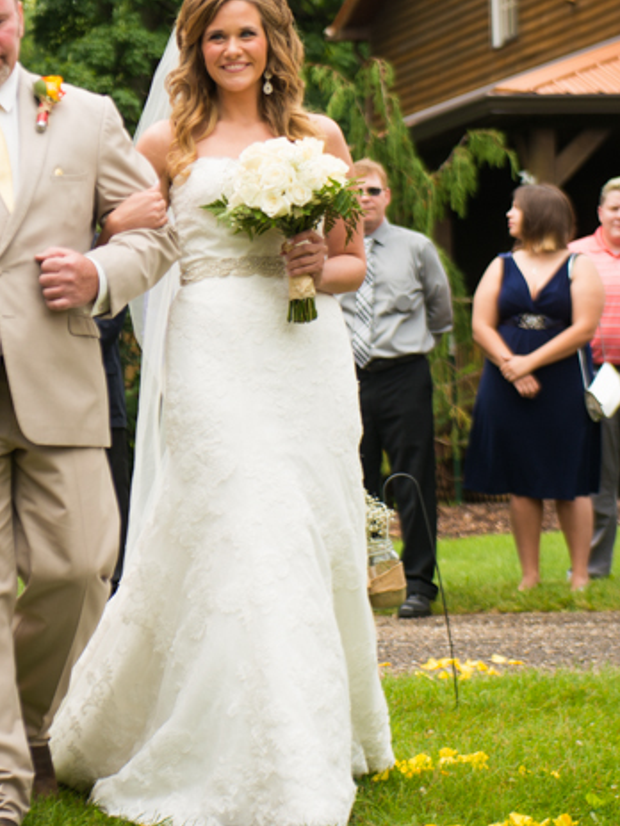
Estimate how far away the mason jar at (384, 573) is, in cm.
782.0
